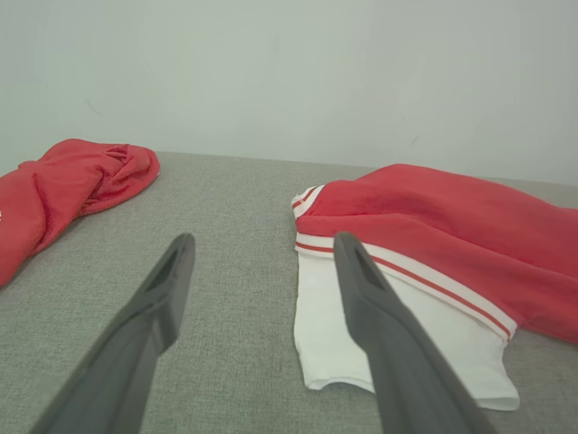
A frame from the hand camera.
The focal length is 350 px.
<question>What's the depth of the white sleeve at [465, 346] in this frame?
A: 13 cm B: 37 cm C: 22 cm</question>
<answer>C</answer>
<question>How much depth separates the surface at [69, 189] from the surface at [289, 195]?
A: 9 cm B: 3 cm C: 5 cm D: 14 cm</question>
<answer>A</answer>
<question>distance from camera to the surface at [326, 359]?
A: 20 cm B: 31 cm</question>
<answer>A</answer>
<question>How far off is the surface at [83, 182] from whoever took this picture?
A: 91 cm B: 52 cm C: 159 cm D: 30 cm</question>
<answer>D</answer>
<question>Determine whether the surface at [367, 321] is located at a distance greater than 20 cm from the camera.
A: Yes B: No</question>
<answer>B</answer>
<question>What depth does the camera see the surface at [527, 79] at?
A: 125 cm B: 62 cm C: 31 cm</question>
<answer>B</answer>
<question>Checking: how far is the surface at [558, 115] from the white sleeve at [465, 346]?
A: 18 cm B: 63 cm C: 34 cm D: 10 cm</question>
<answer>B</answer>
